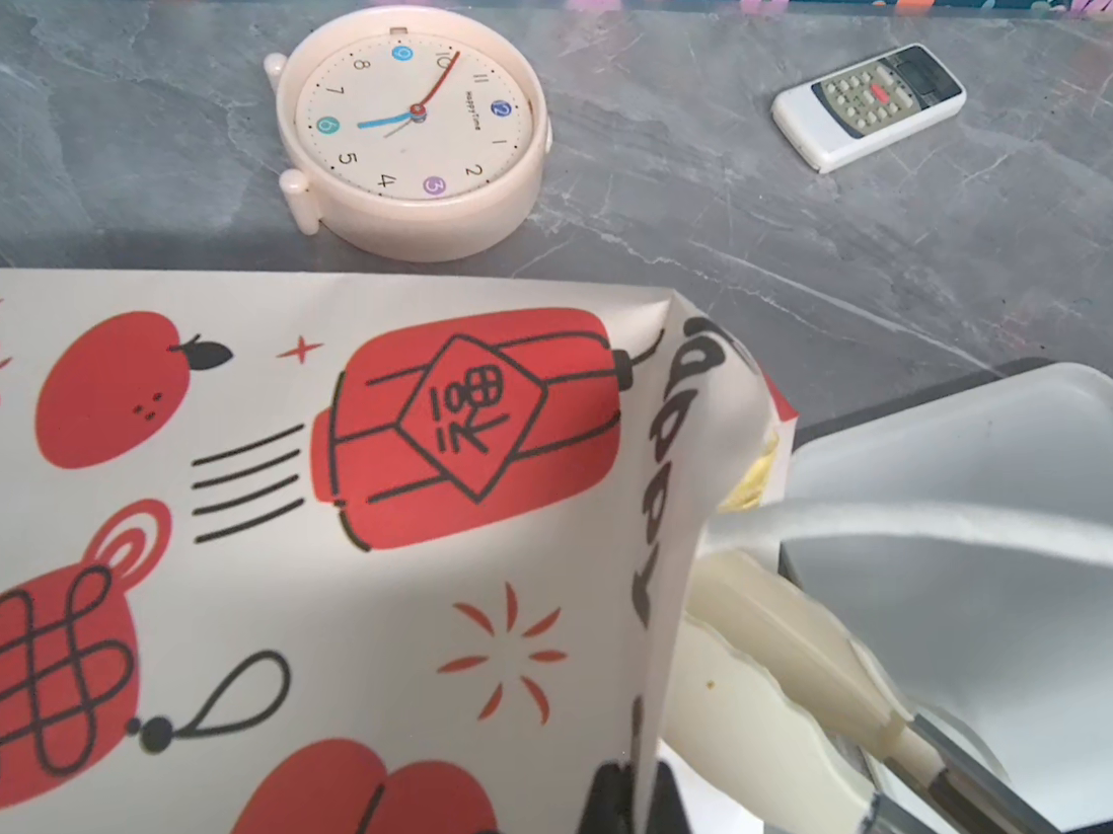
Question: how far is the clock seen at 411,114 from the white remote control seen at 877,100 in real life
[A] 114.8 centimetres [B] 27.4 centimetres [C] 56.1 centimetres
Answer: B

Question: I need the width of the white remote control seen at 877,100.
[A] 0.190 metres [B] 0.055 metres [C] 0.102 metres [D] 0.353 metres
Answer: B

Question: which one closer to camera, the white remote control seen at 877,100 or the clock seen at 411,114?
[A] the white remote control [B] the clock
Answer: B

